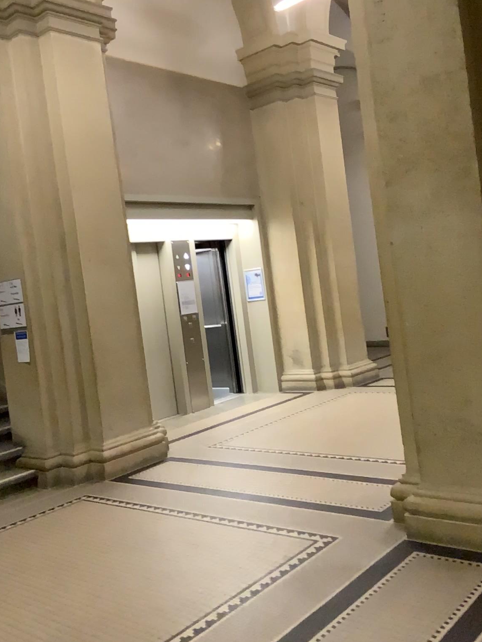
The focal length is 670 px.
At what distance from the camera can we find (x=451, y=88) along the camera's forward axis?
3.34 meters

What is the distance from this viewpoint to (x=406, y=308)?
3.70 m

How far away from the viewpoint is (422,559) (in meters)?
3.41

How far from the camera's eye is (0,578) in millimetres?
3815

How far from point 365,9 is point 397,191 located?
40.7 inches

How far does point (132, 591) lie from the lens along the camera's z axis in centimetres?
344

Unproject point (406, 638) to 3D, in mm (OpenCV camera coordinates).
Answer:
(657, 1258, 2708)

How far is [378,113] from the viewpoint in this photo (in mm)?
3624

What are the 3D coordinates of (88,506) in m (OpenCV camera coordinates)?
(-1.11, 1.35, 4.93)

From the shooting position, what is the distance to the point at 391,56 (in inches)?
139

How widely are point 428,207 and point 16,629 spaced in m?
2.90

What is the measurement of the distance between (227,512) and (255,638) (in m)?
1.59

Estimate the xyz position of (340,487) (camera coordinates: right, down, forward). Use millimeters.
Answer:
(686, 1144, 4653)

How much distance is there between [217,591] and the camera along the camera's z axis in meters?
3.32

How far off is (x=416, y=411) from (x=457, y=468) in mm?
365

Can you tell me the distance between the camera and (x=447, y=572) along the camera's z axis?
3240 mm

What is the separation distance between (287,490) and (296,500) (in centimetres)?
22
